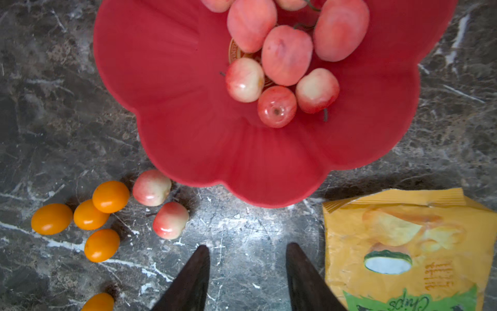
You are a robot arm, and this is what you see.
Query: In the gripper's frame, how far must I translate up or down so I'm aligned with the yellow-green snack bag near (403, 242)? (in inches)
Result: 2.1 inches down
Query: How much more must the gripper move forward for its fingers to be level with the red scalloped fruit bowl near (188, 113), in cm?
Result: roughly 10.6 centimeters
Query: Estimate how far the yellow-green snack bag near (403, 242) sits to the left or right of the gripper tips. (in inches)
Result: 5.7 inches right
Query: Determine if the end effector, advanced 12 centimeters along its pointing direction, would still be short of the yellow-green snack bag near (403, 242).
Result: no
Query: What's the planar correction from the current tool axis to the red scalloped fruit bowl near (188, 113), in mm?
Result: 59 millimeters left, 46 millimeters up
